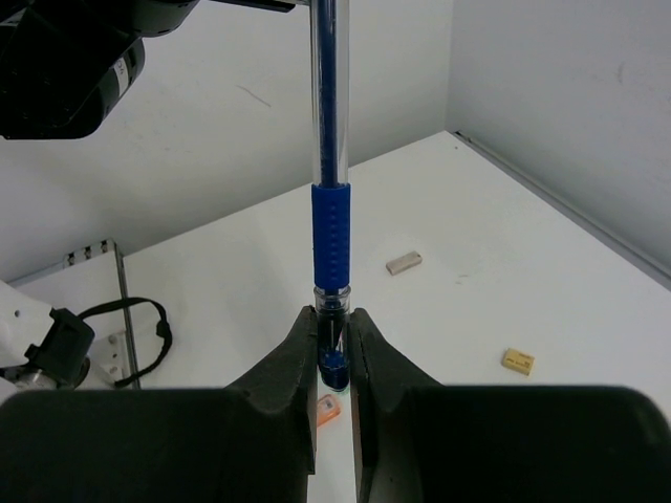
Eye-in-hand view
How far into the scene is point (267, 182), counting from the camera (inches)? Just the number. 34.6
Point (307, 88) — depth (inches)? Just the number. 31.1
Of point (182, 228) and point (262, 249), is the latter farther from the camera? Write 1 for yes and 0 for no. 0
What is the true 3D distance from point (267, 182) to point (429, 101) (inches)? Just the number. 16.3
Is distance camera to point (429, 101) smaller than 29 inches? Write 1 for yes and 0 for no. 0
